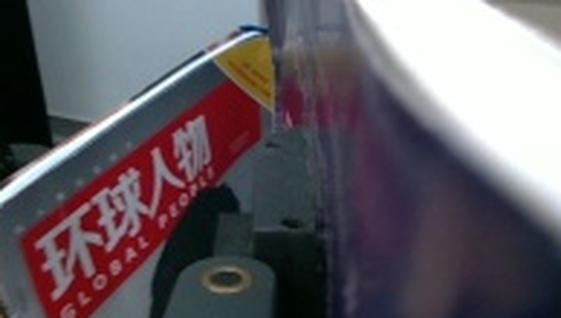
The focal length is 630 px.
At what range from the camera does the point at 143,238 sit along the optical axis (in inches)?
11.02

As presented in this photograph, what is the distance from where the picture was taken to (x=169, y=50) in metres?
1.739

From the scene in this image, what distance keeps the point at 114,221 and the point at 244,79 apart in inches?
4.99

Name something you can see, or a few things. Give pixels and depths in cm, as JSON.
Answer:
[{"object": "red-titled magazine", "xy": [134, 212], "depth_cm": 27.3}]

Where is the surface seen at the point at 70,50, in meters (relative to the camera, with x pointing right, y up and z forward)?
(-0.626, 0.325, 1.867)

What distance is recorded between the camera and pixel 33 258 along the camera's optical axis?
0.222 metres

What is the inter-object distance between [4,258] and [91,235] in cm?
4.3

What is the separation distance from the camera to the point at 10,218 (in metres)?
0.210

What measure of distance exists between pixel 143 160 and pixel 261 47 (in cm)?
11.5

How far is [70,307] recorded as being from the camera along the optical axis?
0.241 metres

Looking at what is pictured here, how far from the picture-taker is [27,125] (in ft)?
5.767

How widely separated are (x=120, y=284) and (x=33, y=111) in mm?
1602

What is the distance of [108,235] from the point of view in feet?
0.847

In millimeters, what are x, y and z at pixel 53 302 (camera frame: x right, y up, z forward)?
(-83, -53, 233)

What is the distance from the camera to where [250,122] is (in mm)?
370
